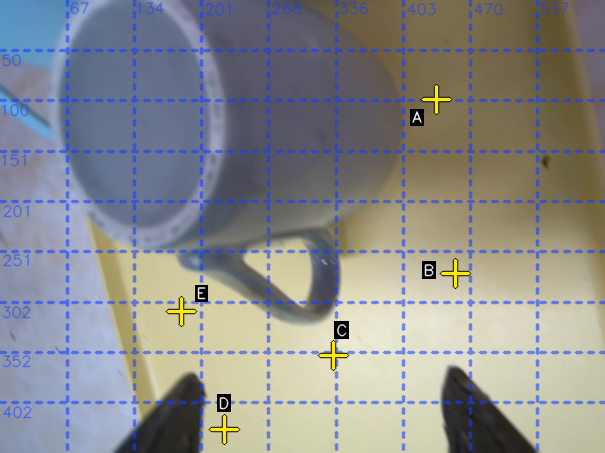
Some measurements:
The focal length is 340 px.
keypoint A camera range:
135 mm
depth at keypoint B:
147 mm
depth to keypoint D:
233 mm
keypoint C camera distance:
184 mm
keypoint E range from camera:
228 mm
